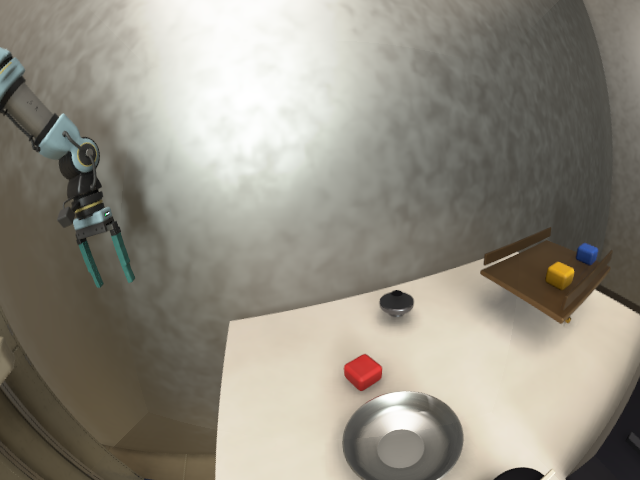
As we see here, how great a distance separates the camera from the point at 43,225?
445 mm

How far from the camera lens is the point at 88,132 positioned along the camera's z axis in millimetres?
427

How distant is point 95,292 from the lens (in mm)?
547

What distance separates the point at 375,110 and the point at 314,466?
2.397ft

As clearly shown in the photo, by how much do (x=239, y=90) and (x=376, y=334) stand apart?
62.2 centimetres

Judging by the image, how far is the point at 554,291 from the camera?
0.320 meters

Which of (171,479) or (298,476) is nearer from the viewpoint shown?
(298,476)

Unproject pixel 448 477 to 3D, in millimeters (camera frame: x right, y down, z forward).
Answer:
(158, 292, 185)

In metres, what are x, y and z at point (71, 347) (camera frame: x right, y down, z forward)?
(-0.934, 0.404, 0.564)

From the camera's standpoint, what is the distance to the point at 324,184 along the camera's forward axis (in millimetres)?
614

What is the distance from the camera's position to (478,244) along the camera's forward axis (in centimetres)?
78.8

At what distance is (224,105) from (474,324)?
0.741 m

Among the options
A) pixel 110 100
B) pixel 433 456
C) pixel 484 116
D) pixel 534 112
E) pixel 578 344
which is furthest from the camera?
pixel 534 112

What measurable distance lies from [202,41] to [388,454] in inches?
34.23

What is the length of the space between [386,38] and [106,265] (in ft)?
3.283

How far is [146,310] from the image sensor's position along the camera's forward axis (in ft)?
1.972

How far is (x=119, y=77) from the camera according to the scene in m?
0.409

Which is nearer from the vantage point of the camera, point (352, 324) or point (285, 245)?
point (352, 324)

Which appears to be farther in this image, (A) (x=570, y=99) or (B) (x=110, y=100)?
(A) (x=570, y=99)

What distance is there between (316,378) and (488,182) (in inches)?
31.49

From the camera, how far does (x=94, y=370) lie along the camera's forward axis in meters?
0.610

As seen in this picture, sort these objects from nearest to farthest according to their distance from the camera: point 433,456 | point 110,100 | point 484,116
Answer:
point 433,456, point 110,100, point 484,116

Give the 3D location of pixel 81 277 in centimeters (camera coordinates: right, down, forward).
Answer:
(-72.2, 11.3, 52.3)
